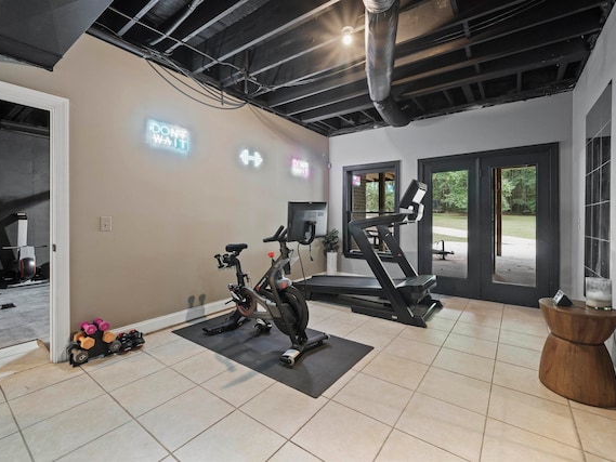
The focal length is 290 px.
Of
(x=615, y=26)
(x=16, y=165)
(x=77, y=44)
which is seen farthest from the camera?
(x=16, y=165)

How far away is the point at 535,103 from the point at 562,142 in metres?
0.69

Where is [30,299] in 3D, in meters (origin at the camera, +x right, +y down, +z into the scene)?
(-4.44, 1.10, 4.70)

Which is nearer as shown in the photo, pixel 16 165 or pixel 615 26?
pixel 615 26

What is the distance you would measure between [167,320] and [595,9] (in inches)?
216

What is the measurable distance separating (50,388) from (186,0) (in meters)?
3.47

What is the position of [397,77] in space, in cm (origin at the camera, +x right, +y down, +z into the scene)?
(123, -210, 391)

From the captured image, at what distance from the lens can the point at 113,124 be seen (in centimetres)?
303

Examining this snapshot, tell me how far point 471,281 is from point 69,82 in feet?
18.8

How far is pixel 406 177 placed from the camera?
5295 mm

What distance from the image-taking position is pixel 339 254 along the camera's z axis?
6270mm

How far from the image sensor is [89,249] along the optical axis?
9.40 ft

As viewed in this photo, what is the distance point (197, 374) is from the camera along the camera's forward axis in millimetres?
2437

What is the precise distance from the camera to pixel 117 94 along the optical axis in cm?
306

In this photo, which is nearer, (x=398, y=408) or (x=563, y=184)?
(x=398, y=408)

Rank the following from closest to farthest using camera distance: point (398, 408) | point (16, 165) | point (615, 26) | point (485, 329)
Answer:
point (398, 408) → point (615, 26) → point (485, 329) → point (16, 165)

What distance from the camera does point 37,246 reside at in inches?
234

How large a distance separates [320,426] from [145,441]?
1039 millimetres

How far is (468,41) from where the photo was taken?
294 cm

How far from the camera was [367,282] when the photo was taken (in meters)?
4.46

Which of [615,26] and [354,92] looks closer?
[615,26]

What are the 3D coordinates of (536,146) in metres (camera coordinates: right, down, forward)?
(3.36, -1.24, 4.17)

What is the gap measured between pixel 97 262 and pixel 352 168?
15.2 ft
